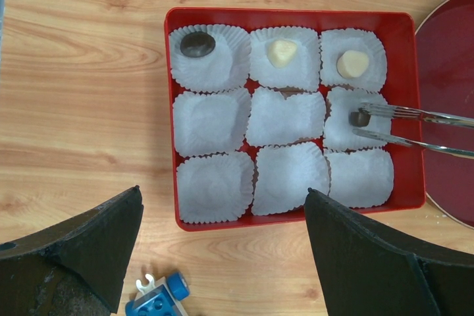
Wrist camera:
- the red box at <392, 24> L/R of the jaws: right
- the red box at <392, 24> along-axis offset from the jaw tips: 222 mm
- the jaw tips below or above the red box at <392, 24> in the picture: below
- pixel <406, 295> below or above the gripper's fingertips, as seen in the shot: below
